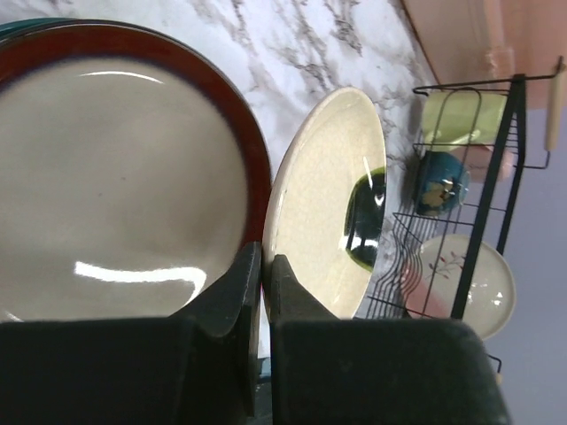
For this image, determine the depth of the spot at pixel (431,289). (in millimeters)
Roughly 667 mm.
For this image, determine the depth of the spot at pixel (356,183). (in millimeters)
Roughly 233 mm.
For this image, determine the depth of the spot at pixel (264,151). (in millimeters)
Roughly 258 mm.
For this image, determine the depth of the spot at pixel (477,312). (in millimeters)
Roughly 658 mm.
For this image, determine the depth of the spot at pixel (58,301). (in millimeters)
Roughly 183 mm.
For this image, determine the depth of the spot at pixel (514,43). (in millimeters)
Roughly 481 mm.
